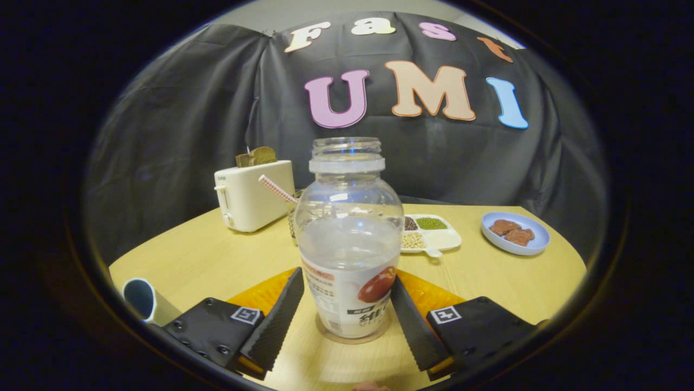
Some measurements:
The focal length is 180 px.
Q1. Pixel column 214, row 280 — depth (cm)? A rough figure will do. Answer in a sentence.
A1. The camera is separated from pixel column 214, row 280 by 19 centimetres.

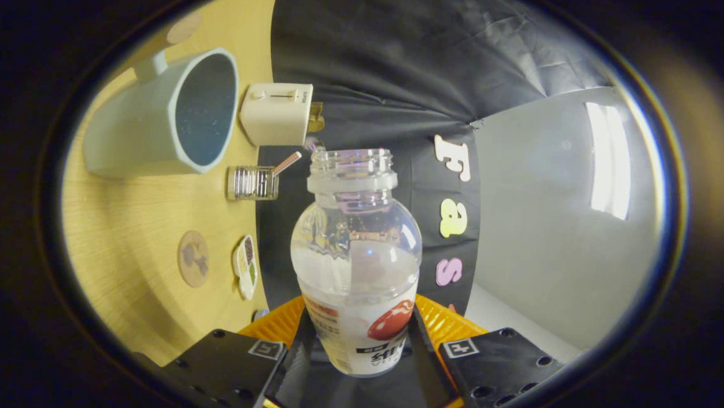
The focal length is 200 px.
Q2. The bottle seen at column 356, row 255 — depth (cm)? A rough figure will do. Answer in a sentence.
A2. The camera is separated from the bottle seen at column 356, row 255 by 8 centimetres.

